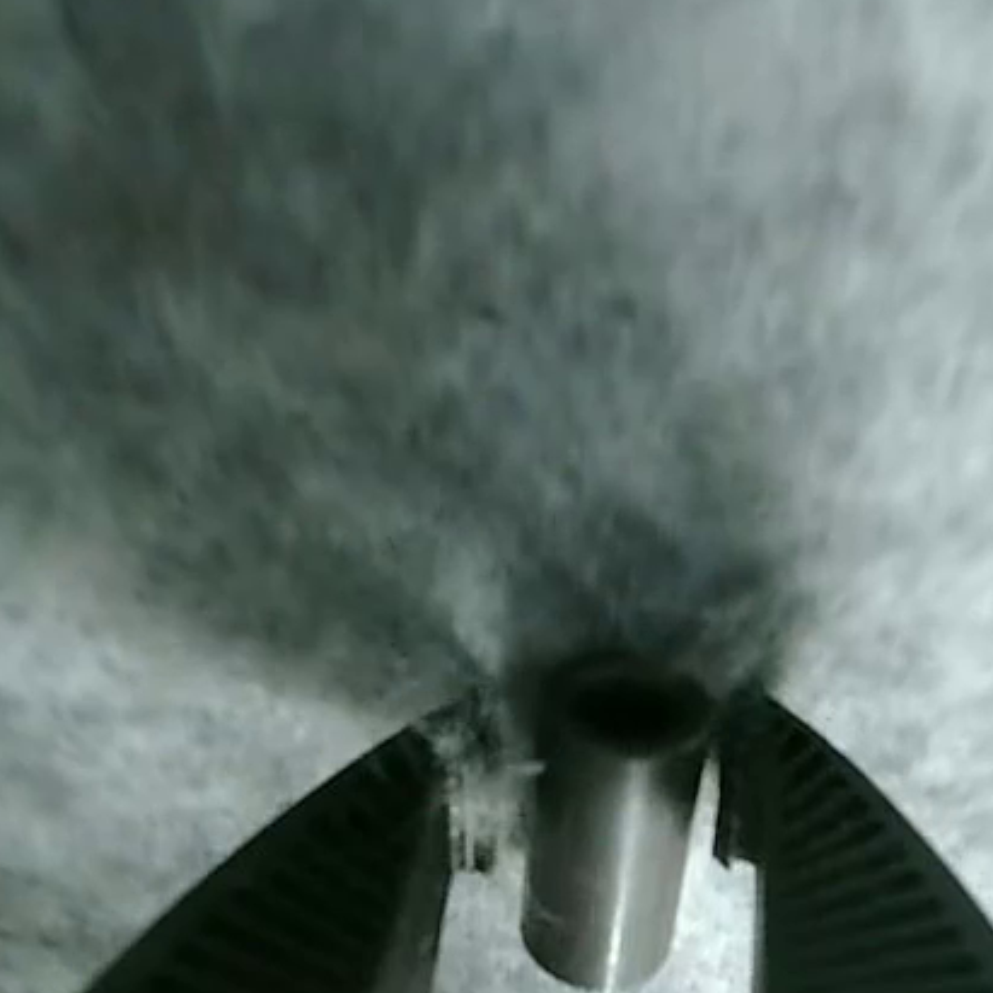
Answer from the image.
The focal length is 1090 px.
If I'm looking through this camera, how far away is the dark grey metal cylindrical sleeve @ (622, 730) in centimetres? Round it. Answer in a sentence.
From the lens, the dark grey metal cylindrical sleeve @ (622, 730) is about 11 cm away.
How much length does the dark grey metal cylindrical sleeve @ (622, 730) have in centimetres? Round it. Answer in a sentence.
Based on the photo, the length of the dark grey metal cylindrical sleeve @ (622, 730) is estimated at 4 cm.
